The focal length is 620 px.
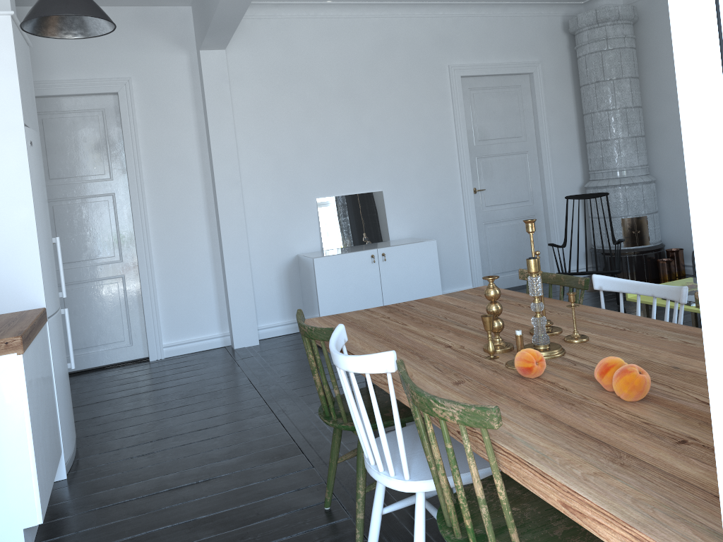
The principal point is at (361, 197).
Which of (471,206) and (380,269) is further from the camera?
(471,206)

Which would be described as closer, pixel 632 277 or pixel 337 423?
pixel 337 423

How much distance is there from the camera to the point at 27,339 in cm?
253

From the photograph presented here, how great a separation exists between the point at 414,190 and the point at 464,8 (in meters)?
2.03

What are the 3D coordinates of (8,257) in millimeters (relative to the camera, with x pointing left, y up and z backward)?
(1749, -299, -3083)

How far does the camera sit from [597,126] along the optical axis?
669 centimetres

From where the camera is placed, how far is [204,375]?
4761 millimetres

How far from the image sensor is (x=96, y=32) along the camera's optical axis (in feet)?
9.50

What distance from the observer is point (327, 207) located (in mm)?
6017

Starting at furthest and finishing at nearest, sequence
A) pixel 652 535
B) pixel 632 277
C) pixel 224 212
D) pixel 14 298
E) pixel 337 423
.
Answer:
pixel 632 277
pixel 224 212
pixel 14 298
pixel 337 423
pixel 652 535

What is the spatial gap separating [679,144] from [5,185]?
6.13m

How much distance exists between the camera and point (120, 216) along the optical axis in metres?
5.42

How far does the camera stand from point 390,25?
6322 mm

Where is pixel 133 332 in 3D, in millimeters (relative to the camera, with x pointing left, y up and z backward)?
(1991, -1182, -5437)

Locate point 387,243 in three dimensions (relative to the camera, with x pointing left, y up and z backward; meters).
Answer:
(-0.41, -0.71, -9.51)

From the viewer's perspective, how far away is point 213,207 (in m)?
5.65

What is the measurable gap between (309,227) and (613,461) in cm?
486

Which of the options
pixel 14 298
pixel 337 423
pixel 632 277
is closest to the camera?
pixel 337 423

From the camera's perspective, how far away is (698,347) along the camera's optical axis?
1855 millimetres

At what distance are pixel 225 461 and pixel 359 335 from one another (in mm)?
1233

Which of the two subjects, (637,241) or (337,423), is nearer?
(337,423)

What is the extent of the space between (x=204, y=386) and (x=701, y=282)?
14.1 ft

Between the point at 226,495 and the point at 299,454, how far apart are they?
457 mm
